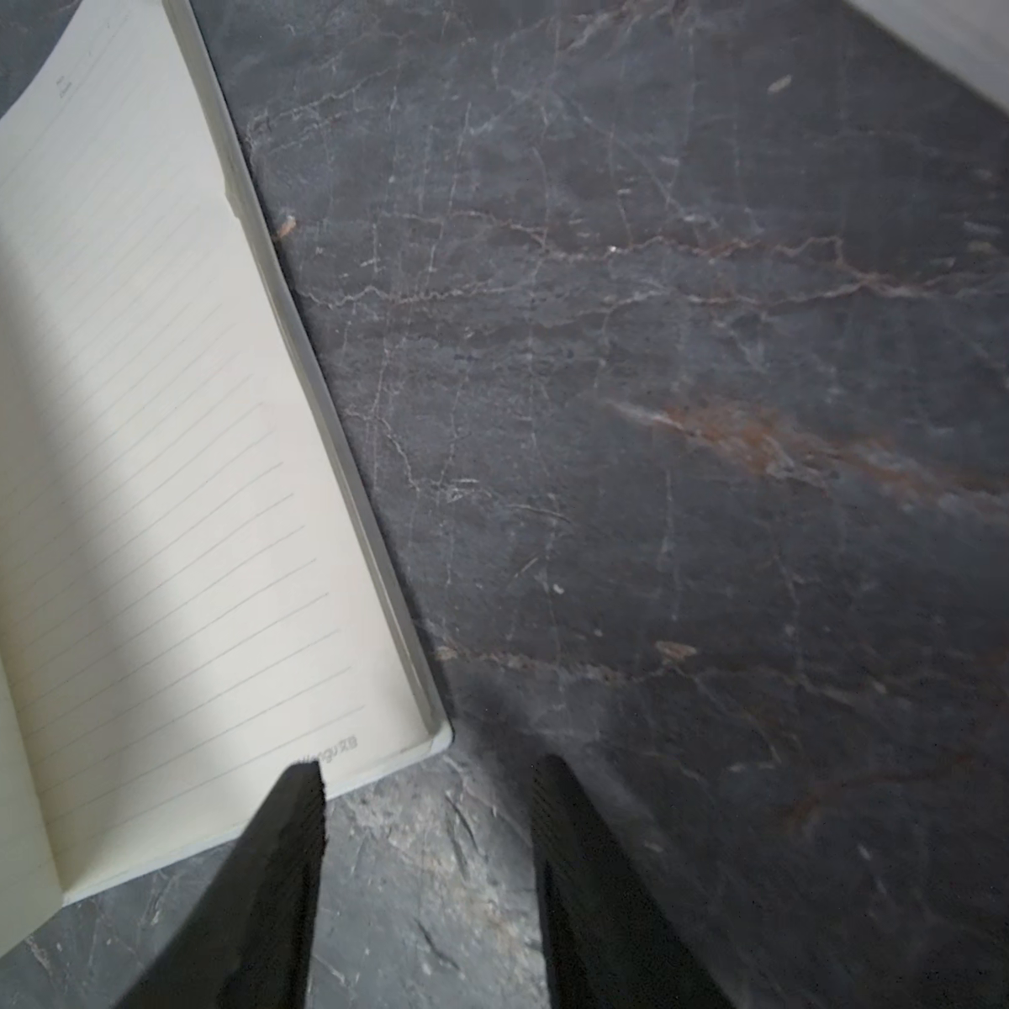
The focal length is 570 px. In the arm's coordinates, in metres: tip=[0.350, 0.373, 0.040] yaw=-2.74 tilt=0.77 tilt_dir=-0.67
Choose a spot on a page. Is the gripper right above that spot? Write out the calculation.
Page: at (194, 632)
Going straight down, the gripper lands at: (478, 773)
Error right in the picture ≈ -0.080 m
Error up in the picture ≈ 0.024 m
Picture right, in the arm's axes = (cos(yaw), sin(yaw)) = (cos(-2.74), sin(-2.74)) = (-0.920, -0.391)
Picture up, in the arm's axes = (-sin(yaw), cos(yaw)) = (0.391, -0.920)
Move = error right × picture right + error up × picture up = -0.080 × (-0.920, -0.391) + 0.024 × (0.391, -0.920) = (0.083, 0.009) m
Goal = tip + move = (0.350, 0.373) + (0.083, 0.009) = (0.433, 0.382) m
Distance to move = √(0.083² + 0.009²) = 0.083 m
Lined up (within 0.02 m)? 0.083 ≥ 0.02, so no
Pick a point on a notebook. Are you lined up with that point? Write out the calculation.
Notebook: at (14, 590)
Going straight down, the gripper lands at: (478, 773)
Error right in the picture ≈ -0.162 m
Error up in the picture ≈ 0.035 m
Picture right, in the arm's axes = (cos(yaw), sin(yaw)) = (cos(-2.74), sin(-2.74)) = (-0.920, -0.391)
Picture up, in the arm's axes = (-sin(yaw), cos(yaw)) = (0.391, -0.920)
Move = error right × picture right + error up × picture up = -0.162 × (-0.920, -0.391) + 0.035 × (0.391, -0.920) = (0.163, 0.031) m
Goal = tip + move = (0.350, 0.373) + (0.163, 0.031) = (0.513, 0.404) m
Distance to move = √(0.163² + 0.031²) = 0.166 m
Lined up (within 0.02 m)? 0.166 ≥ 0.02, so no
